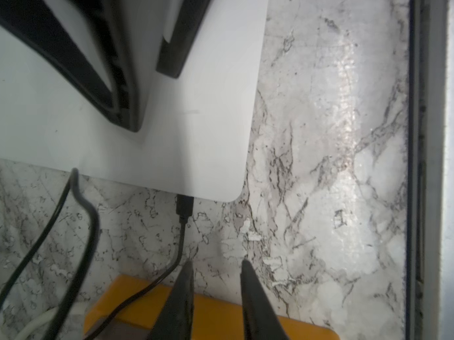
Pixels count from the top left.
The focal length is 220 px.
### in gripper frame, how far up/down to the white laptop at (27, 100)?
0.052 meters up

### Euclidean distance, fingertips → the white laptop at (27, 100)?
~0.142 meters

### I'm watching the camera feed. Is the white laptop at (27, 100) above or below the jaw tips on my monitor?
above

